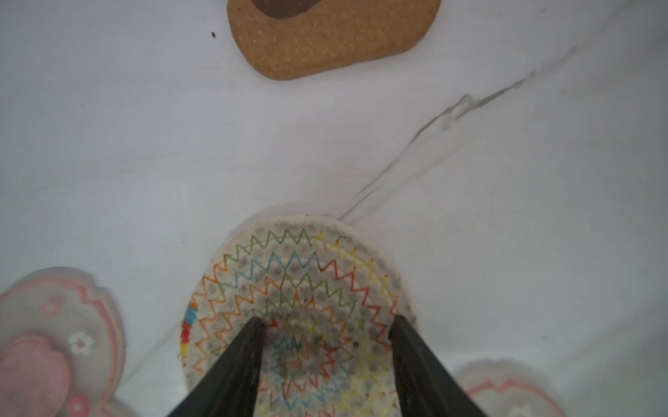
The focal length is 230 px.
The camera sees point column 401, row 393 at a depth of 86 millimetres.
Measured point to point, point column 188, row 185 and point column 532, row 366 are 170 millimetres apart.
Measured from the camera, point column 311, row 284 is 99 millimetres away.
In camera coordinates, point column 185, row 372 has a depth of 104 millimetres.
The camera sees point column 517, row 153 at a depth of 102 millimetres.
